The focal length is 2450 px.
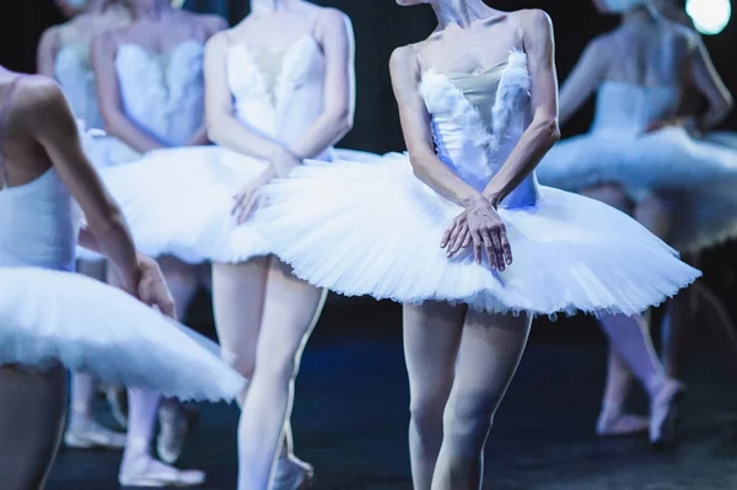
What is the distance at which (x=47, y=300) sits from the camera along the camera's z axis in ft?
12.7

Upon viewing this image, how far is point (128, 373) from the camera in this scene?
3863mm

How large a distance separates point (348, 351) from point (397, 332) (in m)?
1.38

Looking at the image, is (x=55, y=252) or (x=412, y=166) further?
(x=412, y=166)

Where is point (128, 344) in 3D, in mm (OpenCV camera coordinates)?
(-376, 156, 3846)

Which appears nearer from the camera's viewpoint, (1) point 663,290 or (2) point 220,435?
(1) point 663,290

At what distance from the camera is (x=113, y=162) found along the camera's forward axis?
8516 mm

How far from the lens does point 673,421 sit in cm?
894

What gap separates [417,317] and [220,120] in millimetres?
1578

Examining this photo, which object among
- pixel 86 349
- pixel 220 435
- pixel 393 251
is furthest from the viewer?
pixel 220 435

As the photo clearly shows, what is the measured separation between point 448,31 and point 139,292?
1.76 m

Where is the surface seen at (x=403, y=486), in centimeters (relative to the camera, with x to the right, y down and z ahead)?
(11, 76, 774)

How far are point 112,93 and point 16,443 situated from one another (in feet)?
15.2

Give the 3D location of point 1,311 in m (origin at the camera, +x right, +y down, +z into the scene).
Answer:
(-0.57, 0.10, 3.78)

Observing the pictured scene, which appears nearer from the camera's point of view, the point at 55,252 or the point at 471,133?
the point at 55,252

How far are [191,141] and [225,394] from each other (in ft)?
14.5

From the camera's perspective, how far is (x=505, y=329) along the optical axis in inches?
210

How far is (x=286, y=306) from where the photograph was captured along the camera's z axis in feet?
21.2

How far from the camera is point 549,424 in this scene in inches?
386

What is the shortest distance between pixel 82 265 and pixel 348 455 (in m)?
1.25

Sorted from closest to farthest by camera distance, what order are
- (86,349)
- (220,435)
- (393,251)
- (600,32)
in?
(86,349) < (393,251) < (220,435) < (600,32)

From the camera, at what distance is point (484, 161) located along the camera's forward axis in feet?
18.4

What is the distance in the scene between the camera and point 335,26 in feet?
22.5
